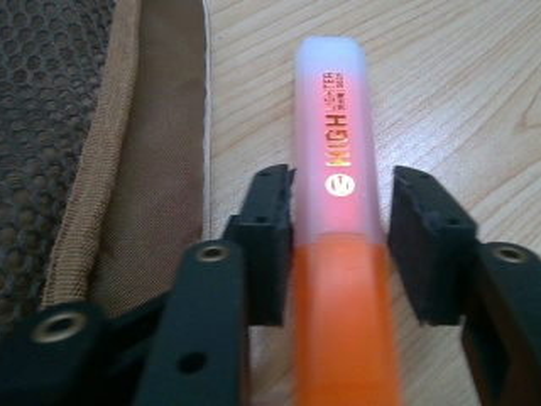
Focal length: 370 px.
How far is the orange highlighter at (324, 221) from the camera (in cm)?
9.2
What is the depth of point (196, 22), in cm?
14.3
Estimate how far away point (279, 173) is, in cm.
9.8
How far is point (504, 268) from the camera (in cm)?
6.7
